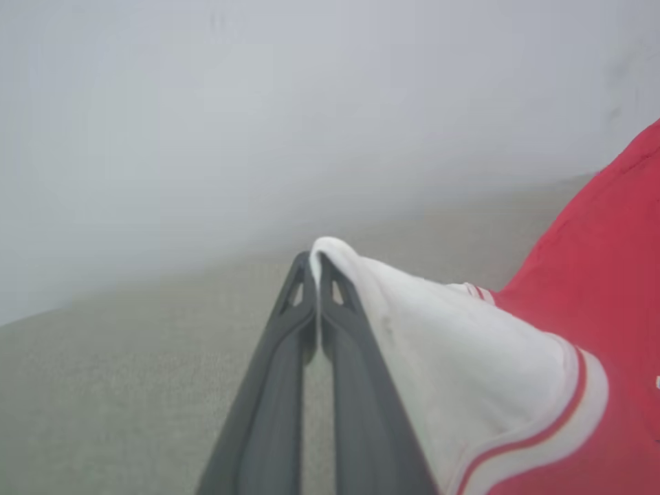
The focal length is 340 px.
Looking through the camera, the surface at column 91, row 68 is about 422 mm away.
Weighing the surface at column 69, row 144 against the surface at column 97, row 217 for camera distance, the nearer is the surface at column 69, row 144.
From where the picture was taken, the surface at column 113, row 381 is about 286 mm away.
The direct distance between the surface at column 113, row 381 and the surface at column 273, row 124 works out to 387 mm.
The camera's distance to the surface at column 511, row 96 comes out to 553 mm.
